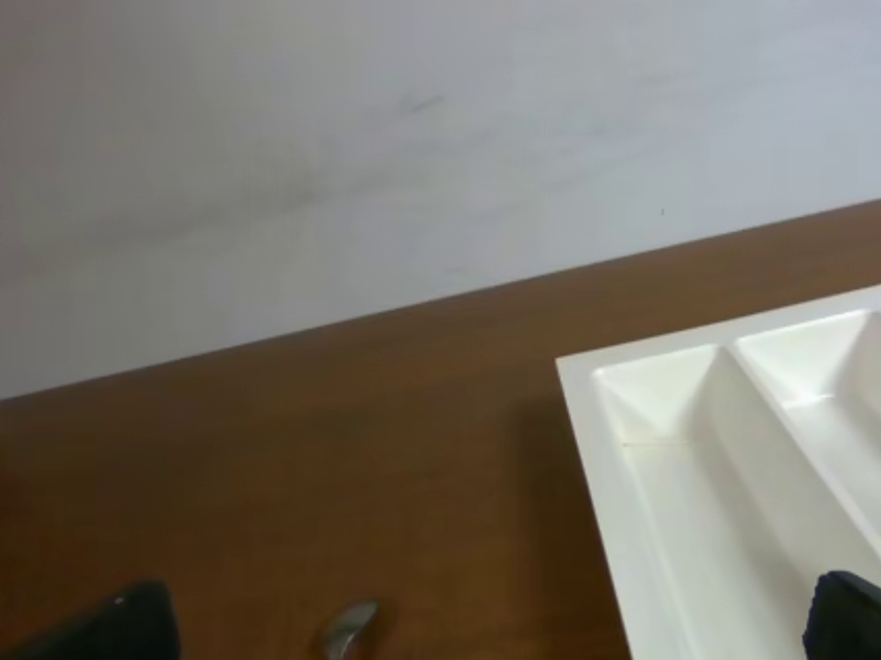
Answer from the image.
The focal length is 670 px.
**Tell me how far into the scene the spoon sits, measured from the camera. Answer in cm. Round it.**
around 32 cm

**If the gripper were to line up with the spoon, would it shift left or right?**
left

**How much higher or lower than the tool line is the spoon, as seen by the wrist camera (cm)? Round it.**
17 cm down

